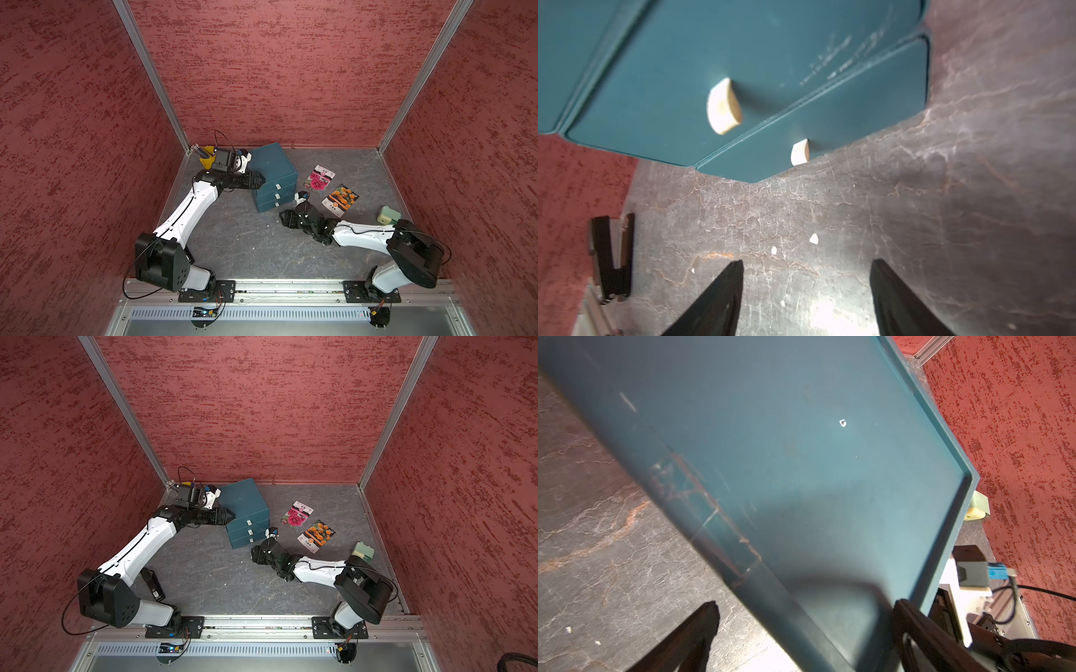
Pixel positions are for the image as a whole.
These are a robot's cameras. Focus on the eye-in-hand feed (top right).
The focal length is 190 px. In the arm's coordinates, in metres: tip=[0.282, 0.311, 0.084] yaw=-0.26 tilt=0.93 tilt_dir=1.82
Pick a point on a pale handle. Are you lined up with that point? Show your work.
Pale handle: at (724, 106)
Going straight down, the gripper lands at: (853, 257)
Offset right in the image: about -0.013 m
Offset up in the image: about 0.070 m
Image right, in the arm's axes = (cos(yaw), sin(yaw)) = (cos(-0.26), sin(-0.26)) = (0.966, -0.257)
Image up, in the arm's axes = (-sin(yaw), cos(yaw)) = (0.257, 0.966)
Move = offset right * image right + offset up * image up = -0.013 * (0.966, -0.257) + 0.070 * (0.257, 0.966) = (0.005, 0.071) m
New position = tip + move = (0.282, 0.311) + (0.005, 0.071) = (0.287, 0.382) m
Distance to move = sqrt(0.005^2 + 0.071^2) = 0.071 m
Lined up (within 0.02 m)? 0.071 >= 0.02, so no
